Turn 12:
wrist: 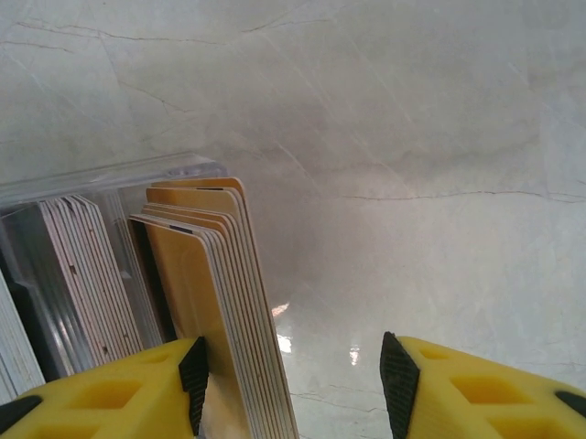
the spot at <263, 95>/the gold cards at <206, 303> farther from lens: The spot at <263, 95>
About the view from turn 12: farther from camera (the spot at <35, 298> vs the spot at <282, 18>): The spot at <282, 18>
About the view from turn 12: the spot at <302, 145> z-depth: 5.5 inches
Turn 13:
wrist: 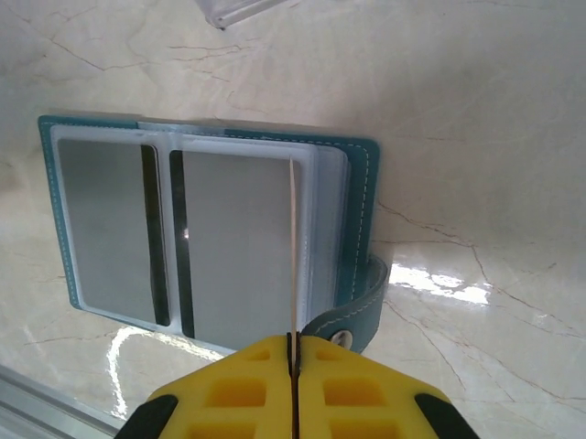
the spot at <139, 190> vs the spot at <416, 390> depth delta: 3.5 inches
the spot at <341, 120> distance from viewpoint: 4.9 inches
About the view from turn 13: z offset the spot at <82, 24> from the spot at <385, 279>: 0.8 inches
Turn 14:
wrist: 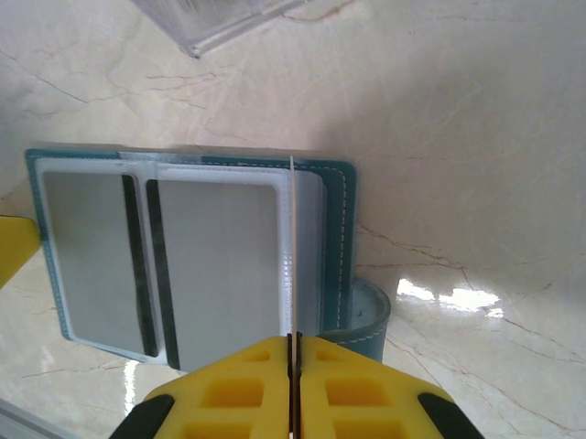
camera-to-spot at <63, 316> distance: 7.5 inches
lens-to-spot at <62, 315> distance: 7.5 inches
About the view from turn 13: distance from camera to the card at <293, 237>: 5.3 inches
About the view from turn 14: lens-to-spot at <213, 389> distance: 2.7 inches
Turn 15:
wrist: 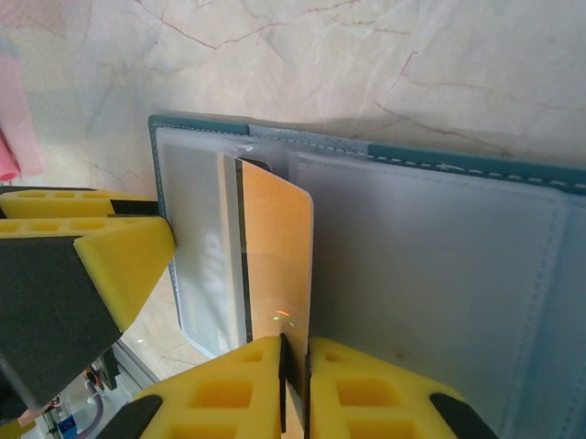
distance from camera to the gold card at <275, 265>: 4.0 inches
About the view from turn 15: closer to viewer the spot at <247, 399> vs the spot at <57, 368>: The spot at <247, 399>
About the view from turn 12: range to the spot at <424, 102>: 5.4 inches
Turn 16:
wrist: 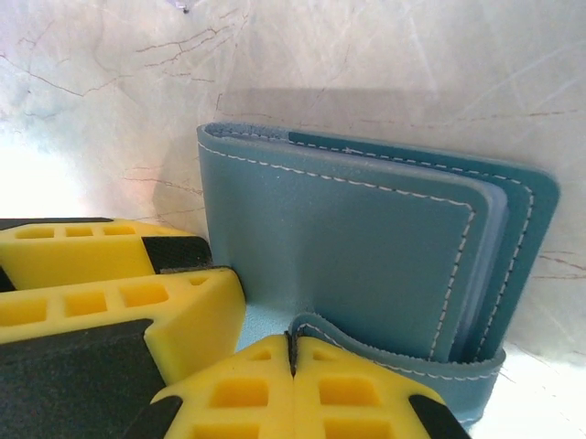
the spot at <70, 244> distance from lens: 4.2 inches
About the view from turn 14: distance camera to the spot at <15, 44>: 6.3 inches
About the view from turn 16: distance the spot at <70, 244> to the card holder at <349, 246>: 3.3 inches
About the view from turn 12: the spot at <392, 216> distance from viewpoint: 5.8 inches
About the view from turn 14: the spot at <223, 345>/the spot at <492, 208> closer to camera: The spot at <492, 208>
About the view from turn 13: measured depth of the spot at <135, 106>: 6.0 inches
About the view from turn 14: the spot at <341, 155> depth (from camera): 4.7 inches
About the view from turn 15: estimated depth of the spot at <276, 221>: 3.8 inches
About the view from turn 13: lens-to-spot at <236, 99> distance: 5.3 inches
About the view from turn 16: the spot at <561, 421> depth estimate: 3.5 inches
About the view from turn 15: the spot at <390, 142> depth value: 3.1 inches
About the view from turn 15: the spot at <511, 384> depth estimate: 3.0 inches
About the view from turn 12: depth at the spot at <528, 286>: 6.1 inches
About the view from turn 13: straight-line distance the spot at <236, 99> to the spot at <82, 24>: 3.1 inches
